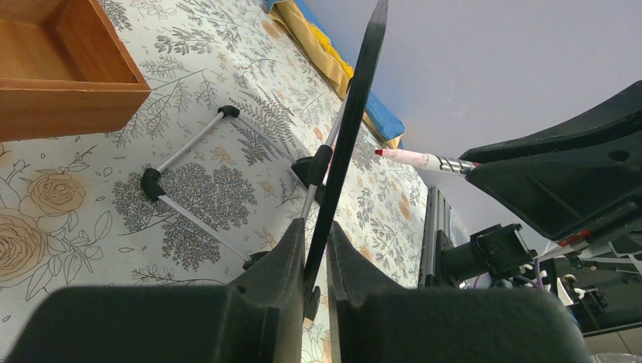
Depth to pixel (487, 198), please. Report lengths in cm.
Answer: 87.3 cm
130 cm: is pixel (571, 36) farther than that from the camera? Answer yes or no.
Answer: No
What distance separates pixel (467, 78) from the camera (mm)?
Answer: 771 mm
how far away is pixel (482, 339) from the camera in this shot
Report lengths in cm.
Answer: 3.1 cm
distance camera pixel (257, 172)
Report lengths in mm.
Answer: 340 mm
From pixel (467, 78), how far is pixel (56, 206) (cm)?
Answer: 81.4 cm
